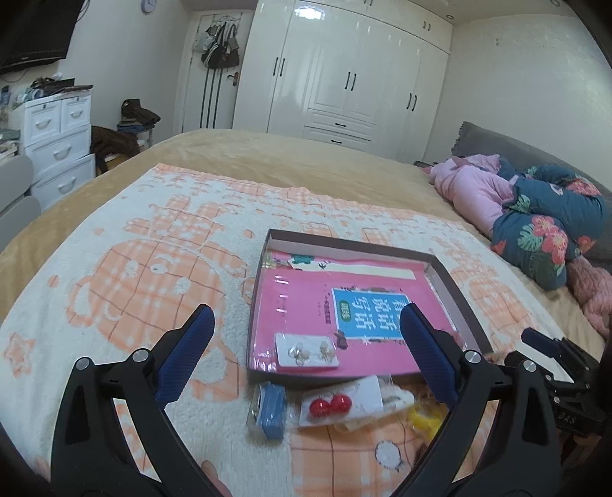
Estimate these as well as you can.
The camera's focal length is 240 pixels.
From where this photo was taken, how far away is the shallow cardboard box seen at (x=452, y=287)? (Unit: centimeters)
33.2 cm
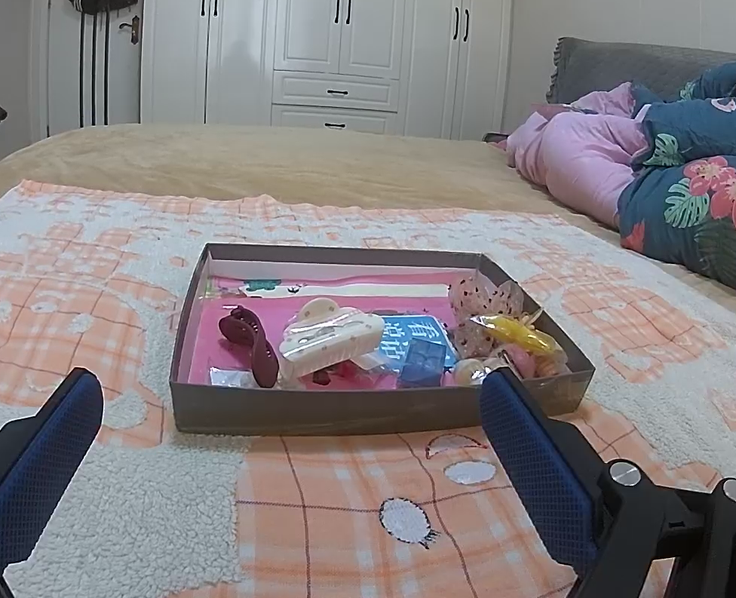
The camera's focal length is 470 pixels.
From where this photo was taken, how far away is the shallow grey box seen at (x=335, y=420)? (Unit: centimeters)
28.3 cm
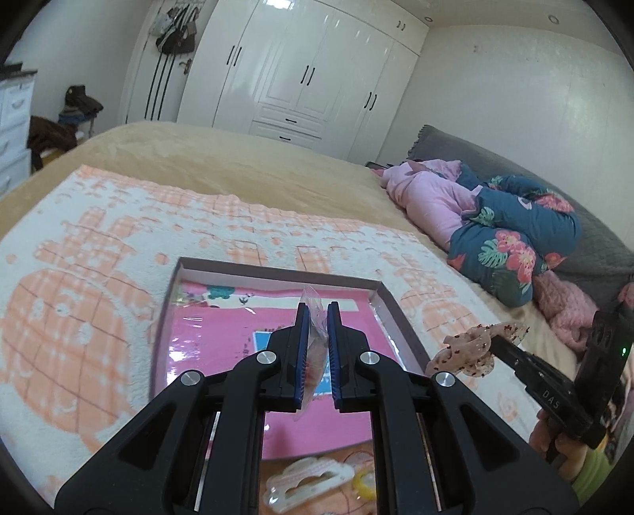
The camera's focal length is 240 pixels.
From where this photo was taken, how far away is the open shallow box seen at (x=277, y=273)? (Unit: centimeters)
32.3 cm
